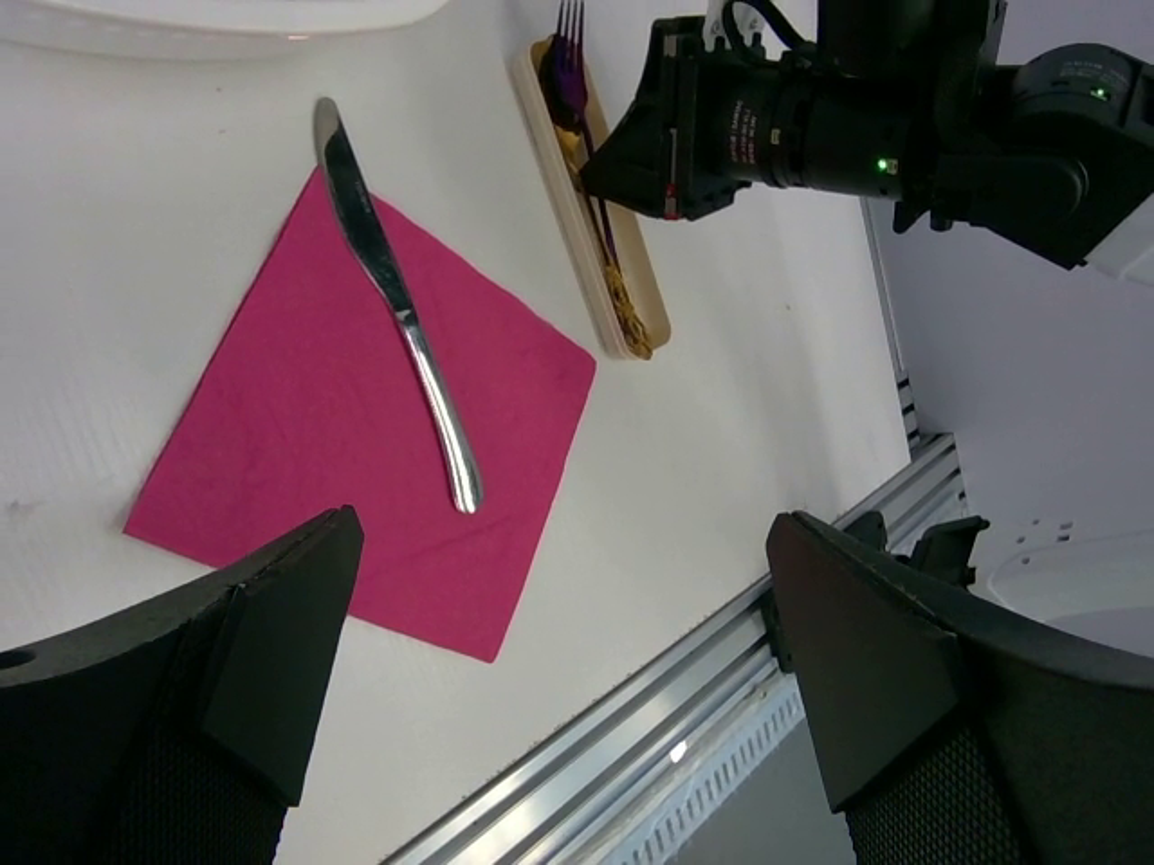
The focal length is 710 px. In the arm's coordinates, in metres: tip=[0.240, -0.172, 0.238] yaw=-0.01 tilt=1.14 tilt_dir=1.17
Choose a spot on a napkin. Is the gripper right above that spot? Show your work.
Napkin: pixel (307, 418)
Going straight down, the gripper lands at: (252, 522)
Error right in the picture ≈ 0.022 m
Error up in the picture ≈ 0.048 m
Picture right, in the arm's axes = (cos(yaw), sin(yaw)) = (cos(-0.01), sin(-0.01)) = (1.000, -0.010)
Picture up, in the arm's axes = (-sin(yaw), cos(yaw)) = (0.010, 1.000)
Move = error right * picture right + error up * picture up = 0.022 * (1.000, -0.010) + 0.048 * (0.010, 1.000) = (0.022, 0.048) m
Target = tip + move = (0.240, -0.172) + (0.022, 0.048) = (0.262, -0.124) m
Distance to move = sqrt(0.022^2 + 0.048^2) = 0.053 m
Lined up (within 0.02 m)? 0.053 >= 0.02, so no
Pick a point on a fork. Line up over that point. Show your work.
Fork: pixel (567, 53)
Going straight down, the gripper lands at: (252, 522)
Error right in the picture ≈ 0.151 m
Error up in the picture ≈ 0.279 m
Picture right, in the arm's axes = (cos(yaw), sin(yaw)) = (cos(-0.01), sin(-0.01)) = (1.000, -0.010)
Picture up, in the arm's axes = (-sin(yaw), cos(yaw)) = (0.010, 1.000)
Move = error right * picture right + error up * picture up = 0.151 * (1.000, -0.010) + 0.279 * (0.010, 1.000) = (0.154, 0.277) m
Target = tip + move = (0.240, -0.172) + (0.154, 0.277) = (0.394, 0.105) m
Distance to move = sqrt(0.154^2 + 0.277^2) = 0.317 m
Already lined up (within 0.02 m)? 0.317 >= 0.02, so no
